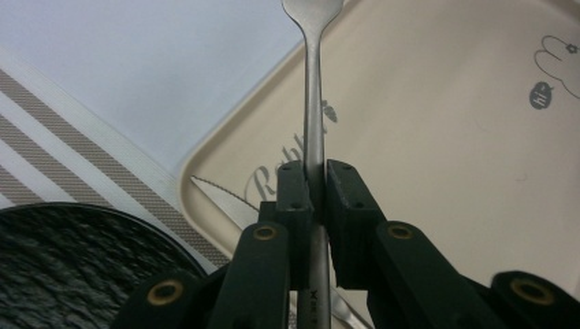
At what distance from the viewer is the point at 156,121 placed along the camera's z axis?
0.212 meters

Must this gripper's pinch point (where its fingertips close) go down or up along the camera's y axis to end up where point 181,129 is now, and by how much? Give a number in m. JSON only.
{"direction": "up", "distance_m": 0.033}

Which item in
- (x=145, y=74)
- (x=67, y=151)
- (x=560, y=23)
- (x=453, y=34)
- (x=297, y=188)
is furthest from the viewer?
(x=560, y=23)

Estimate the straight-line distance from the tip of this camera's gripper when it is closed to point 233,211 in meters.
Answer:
0.094

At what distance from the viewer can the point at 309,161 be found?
92mm

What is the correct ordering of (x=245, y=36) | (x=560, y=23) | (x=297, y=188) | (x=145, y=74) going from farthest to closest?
(x=560, y=23)
(x=245, y=36)
(x=145, y=74)
(x=297, y=188)

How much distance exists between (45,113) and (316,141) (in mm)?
212

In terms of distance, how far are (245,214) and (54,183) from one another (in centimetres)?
12.5

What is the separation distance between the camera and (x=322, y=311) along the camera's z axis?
85 millimetres

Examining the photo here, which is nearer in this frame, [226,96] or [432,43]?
[226,96]

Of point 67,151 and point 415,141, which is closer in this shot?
point 67,151

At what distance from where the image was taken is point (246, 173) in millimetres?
204

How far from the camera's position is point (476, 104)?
247 mm

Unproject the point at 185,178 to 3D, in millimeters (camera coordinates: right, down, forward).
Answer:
(-68, 9, 192)

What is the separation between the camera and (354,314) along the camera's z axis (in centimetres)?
18.0

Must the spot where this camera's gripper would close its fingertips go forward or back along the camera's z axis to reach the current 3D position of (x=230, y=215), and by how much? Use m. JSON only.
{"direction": "forward", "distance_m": 0.077}

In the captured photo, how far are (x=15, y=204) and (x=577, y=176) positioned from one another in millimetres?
403

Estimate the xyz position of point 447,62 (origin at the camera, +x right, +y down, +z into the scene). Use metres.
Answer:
(0.138, -0.089, 0.257)

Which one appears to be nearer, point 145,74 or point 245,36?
point 145,74

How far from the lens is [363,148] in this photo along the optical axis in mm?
221

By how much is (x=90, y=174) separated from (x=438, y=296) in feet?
0.702

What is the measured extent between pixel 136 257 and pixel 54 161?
0.093m

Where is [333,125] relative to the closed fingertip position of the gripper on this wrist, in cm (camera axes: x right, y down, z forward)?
(2.3, -3.7, 11.0)

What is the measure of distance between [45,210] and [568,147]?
37.5 cm

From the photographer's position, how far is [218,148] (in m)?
0.207

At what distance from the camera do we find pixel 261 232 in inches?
2.75

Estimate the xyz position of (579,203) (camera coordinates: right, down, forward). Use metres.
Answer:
(0.222, 0.030, 0.227)
